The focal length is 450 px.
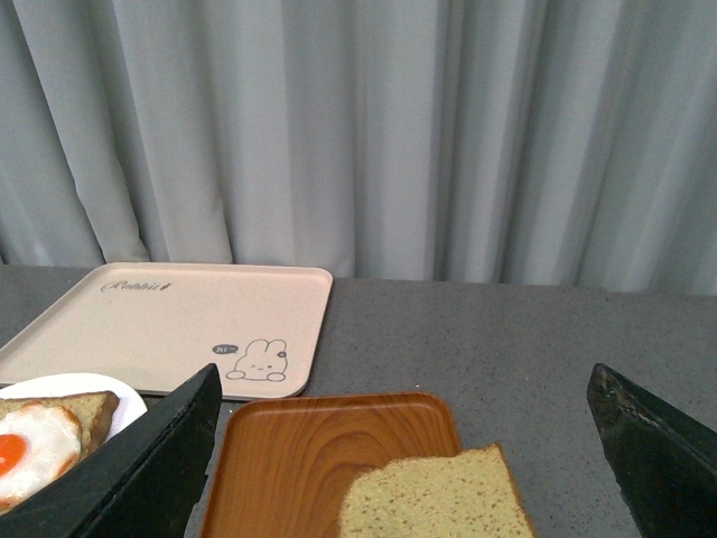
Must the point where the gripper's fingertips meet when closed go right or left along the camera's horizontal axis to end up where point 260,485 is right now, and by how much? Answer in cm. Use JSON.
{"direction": "left", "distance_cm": 9.4}

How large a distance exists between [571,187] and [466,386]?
0.315m

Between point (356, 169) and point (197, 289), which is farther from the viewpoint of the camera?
point (197, 289)

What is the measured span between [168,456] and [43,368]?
1.838 feet

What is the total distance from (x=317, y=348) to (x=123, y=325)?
26.4 cm

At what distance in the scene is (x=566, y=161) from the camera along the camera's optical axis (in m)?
0.590

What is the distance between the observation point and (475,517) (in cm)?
33.1

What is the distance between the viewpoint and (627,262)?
2.128ft

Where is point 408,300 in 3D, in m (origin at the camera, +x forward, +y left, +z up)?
(0.644, -0.071, -0.038)

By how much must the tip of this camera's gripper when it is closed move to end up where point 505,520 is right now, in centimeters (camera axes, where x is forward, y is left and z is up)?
(22.6, -10.0, -15.9)

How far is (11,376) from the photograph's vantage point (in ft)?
1.660

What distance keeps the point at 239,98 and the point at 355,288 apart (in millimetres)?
307

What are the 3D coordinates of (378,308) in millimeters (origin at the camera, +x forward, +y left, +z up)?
(627, -27, -48)

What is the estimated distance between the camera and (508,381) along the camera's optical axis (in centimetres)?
49.4

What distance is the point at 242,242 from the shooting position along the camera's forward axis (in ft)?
2.211

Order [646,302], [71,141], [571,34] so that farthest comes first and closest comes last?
1. [646,302]
2. [71,141]
3. [571,34]

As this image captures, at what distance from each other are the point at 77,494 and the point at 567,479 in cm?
42.6

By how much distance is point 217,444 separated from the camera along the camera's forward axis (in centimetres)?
42.6

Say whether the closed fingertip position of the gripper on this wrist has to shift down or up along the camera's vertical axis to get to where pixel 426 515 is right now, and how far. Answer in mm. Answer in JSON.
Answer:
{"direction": "down", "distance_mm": 161}

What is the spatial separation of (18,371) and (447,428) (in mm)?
490

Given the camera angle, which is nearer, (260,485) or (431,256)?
(260,485)

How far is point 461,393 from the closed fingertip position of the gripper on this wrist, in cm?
40.7

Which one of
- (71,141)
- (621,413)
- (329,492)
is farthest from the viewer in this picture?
(71,141)

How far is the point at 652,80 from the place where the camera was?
0.551 metres

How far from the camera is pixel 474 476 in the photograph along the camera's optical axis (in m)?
0.359

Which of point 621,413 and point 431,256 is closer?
point 621,413

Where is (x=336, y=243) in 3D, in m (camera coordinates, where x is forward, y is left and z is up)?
(0.662, 0.033, 0.045)
